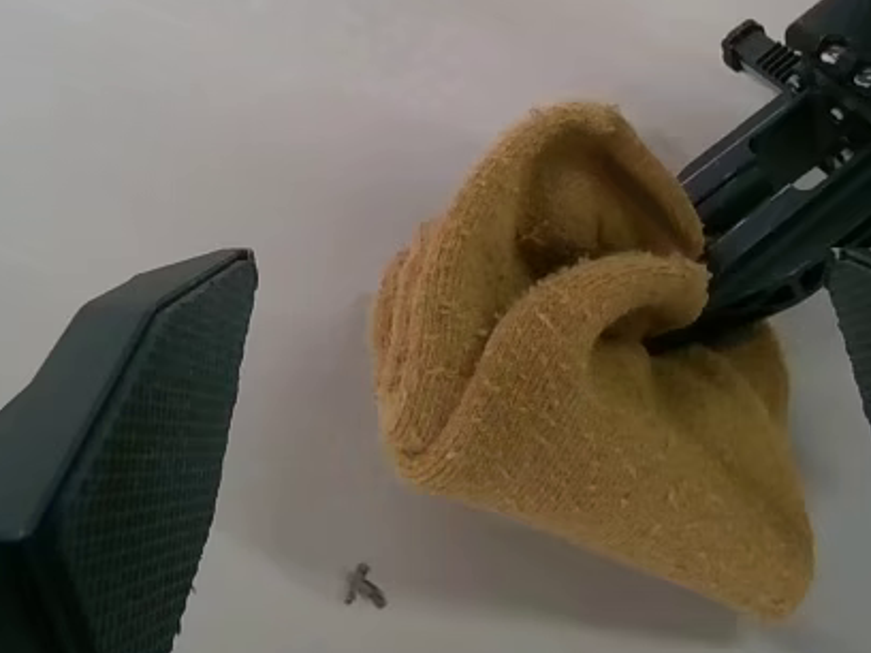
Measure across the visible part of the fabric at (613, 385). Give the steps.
Real size ≈ 6.7 cm
Opposite edges: (557, 533), (685, 200)
Apparent size = sqrt((685 - 557)^2 + (533 - 200)^2) = 357 px
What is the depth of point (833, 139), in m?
0.19
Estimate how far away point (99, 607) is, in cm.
6.3
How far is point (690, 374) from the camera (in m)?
0.17
